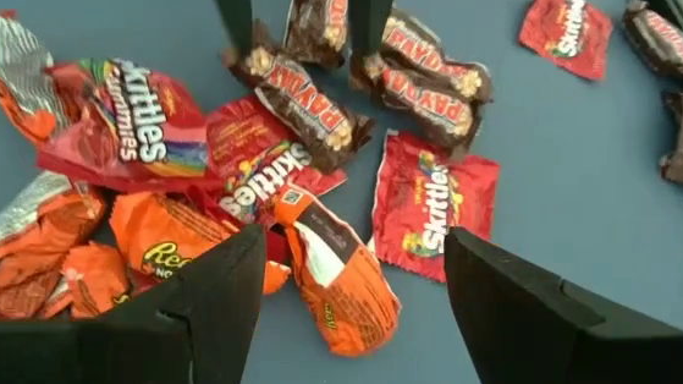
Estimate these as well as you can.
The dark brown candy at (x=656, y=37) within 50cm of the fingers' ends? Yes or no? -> yes
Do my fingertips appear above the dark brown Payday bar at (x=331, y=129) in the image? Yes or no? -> No.
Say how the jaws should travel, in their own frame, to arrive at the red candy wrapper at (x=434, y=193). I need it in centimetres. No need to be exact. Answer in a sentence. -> The hand-frame displacement from the fingertips to the red candy wrapper at (x=434, y=193) is 5cm to the right, 3cm down and 11cm forward.
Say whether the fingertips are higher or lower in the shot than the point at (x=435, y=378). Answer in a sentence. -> In the shot, the fingertips appear higher than the point at (x=435, y=378).
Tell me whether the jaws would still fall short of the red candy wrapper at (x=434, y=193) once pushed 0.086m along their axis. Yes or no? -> yes
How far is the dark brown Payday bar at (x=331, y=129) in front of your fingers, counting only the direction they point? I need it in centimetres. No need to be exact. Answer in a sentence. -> To be level with the dark brown Payday bar at (x=331, y=129), the gripper must still advance 11cm.
